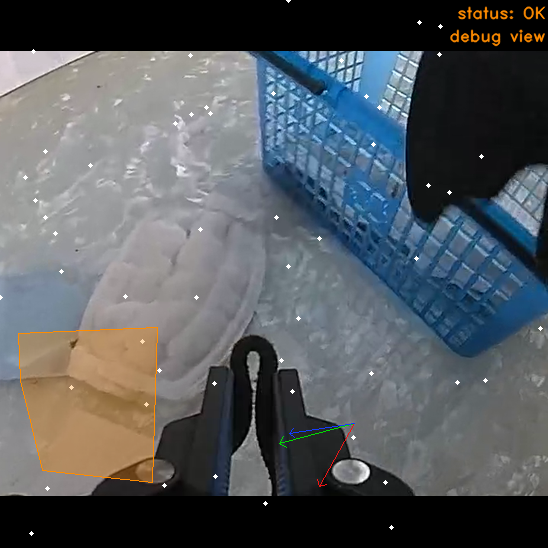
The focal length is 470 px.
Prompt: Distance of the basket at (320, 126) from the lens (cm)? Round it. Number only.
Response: 26

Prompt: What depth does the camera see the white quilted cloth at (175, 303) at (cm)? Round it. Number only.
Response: 26

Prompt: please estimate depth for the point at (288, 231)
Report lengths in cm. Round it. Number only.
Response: 33

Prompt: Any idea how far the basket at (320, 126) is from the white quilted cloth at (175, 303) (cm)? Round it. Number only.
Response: 13

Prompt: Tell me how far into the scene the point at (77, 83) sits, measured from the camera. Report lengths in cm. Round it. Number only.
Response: 40

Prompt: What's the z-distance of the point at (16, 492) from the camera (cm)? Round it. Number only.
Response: 22

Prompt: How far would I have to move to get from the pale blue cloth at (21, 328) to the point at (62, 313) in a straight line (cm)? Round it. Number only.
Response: 3

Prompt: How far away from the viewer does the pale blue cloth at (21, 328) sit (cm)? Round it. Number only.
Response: 27

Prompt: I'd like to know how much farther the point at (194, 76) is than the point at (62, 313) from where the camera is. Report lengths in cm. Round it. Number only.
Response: 14

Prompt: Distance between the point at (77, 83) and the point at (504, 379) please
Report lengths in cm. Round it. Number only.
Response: 45

